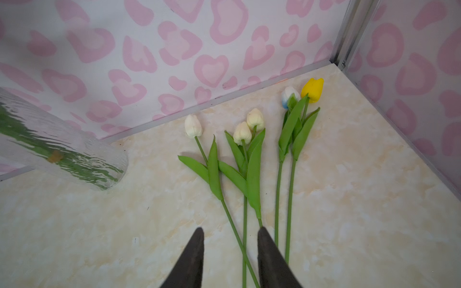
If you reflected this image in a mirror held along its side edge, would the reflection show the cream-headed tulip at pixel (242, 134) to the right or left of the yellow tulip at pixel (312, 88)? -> Right
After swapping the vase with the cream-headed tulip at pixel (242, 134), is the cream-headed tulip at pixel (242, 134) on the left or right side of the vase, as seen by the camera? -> Left
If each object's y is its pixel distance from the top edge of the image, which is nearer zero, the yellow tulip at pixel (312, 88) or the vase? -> The yellow tulip
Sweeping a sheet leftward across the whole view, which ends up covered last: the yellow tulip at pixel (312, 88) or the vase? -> The vase
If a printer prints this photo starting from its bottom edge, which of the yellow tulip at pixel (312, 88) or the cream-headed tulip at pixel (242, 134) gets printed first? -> The cream-headed tulip
